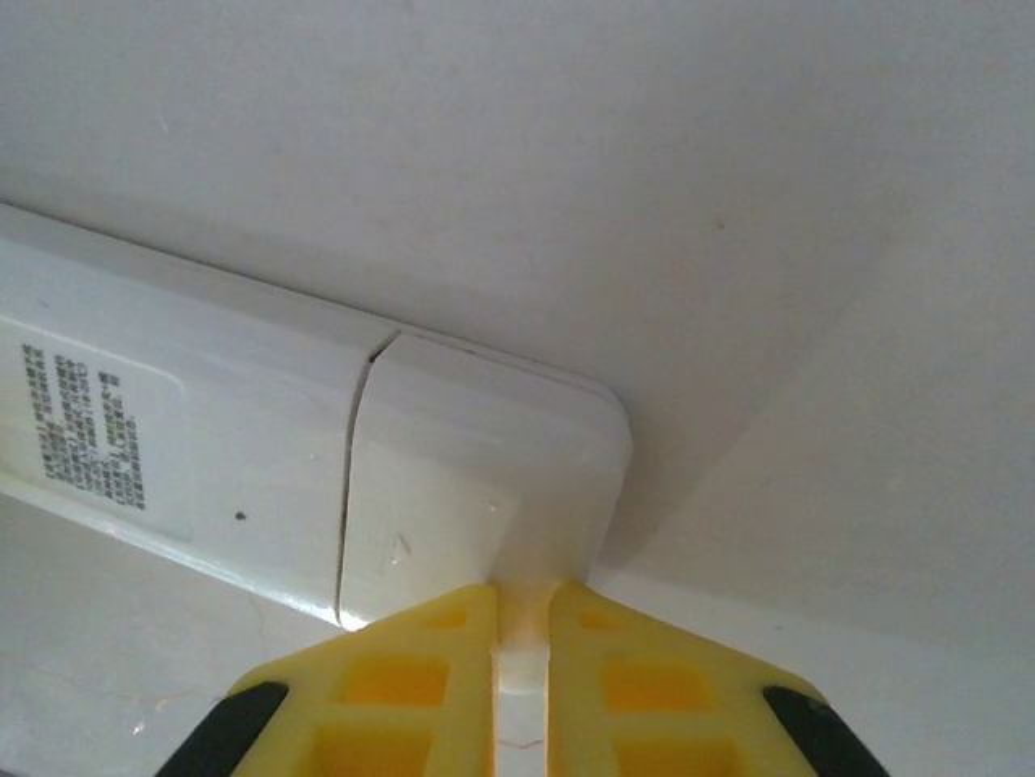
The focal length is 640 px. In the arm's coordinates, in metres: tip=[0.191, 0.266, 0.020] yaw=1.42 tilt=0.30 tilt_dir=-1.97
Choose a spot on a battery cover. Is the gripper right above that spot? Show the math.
Battery cover: at (468, 470)
Where the gripper would land: (523, 615)
Error right in the picture ≈ -0.007 m
Error up in the picture ≈ 0.025 m
Picture right, in the arm's axes = (cos(yaw), sin(yaw)) = (cos(1.42), sin(1.42)) = (0.150, 0.989)
Picture up, in the arm's axes = (-sin(yaw), cos(yaw)) = (-0.989, 0.150)
Move = error right × picture right + error up × picture up = -0.007 × (0.150, 0.989) + 0.025 × (-0.989, 0.150) = (-0.026, -0.003) m
Goal = tip + move = (0.191, 0.266) + (-0.026, -0.003) = (0.165, 0.263) m
Length of the move = √((-0.026)² + (-0.003)²) = 0.026 m
Lined up (within 0.02 m)? 0.026 ≥ 0.02, so no
